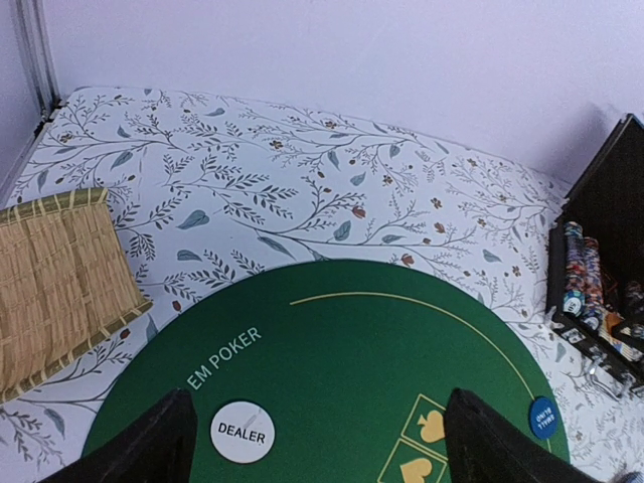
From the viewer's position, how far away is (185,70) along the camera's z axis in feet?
1.262

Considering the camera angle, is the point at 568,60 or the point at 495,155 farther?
the point at 495,155

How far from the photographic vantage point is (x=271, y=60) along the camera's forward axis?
38.7cm

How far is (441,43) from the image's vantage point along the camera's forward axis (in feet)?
1.219

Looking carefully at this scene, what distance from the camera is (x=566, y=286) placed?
372 mm

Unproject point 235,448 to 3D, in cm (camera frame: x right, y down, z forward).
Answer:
(-6.1, 15.4, 21.3)

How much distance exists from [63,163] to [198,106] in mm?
183

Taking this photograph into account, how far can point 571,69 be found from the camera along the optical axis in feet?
1.252

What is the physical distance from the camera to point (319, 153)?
40.7 centimetres

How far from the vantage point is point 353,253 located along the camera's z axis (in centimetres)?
34.2

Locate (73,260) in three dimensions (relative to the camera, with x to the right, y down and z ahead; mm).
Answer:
(-204, 19, 235)

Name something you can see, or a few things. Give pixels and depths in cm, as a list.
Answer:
- bamboo mat (55, 282): 22.5 cm

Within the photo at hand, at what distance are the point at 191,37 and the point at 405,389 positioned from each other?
0.445 metres

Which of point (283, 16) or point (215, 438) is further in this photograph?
point (283, 16)

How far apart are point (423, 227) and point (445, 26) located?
10.02 inches

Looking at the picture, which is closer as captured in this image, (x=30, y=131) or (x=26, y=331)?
(x=26, y=331)

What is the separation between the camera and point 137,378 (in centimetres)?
22.0

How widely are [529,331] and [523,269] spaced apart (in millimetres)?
91
